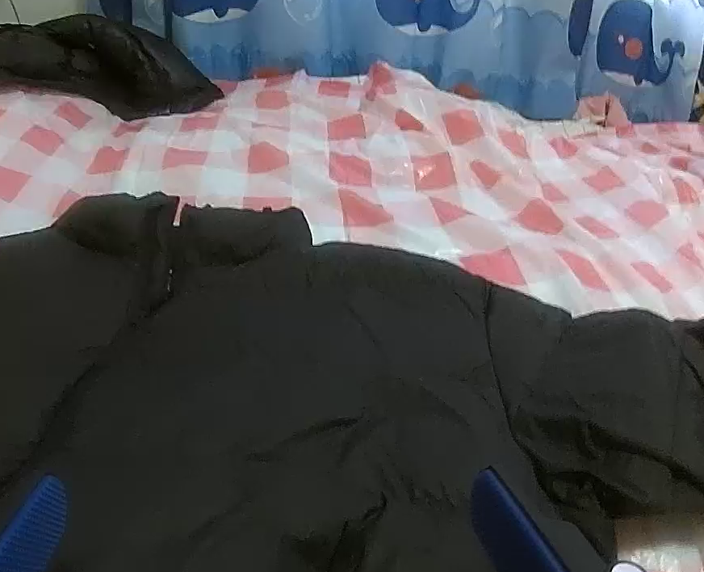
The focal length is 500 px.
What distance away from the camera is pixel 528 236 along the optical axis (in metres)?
0.557

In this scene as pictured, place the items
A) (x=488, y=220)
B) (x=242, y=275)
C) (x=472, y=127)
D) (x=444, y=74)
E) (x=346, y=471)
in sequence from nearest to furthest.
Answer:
(x=346, y=471), (x=242, y=275), (x=488, y=220), (x=472, y=127), (x=444, y=74)

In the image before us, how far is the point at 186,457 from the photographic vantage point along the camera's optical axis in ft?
0.824

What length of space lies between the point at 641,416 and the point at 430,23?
0.948 metres

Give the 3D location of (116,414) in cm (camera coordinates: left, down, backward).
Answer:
(14.6, 8.0, -27.8)

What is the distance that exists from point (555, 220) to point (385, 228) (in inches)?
9.07

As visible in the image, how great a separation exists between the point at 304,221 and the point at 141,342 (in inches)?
8.91

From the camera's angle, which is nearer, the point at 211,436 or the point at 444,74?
the point at 211,436

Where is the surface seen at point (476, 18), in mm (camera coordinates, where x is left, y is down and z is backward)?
(-294, -585, -954)

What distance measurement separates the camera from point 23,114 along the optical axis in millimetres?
594

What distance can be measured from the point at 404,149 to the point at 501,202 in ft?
0.528

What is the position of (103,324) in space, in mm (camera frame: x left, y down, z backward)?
(207, 30, -379)

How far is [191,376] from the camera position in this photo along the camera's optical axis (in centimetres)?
31.6

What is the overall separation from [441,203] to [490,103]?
0.565 metres

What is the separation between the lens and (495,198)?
629mm

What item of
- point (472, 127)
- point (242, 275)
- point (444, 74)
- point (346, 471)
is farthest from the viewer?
point (444, 74)

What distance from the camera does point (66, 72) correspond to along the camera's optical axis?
686mm

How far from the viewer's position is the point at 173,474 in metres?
0.239

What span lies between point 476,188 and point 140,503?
0.559 metres

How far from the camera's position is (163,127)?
71.4cm

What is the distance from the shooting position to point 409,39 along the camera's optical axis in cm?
96.8

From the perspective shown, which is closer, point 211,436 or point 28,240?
point 211,436

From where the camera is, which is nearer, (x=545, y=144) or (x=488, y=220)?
(x=488, y=220)
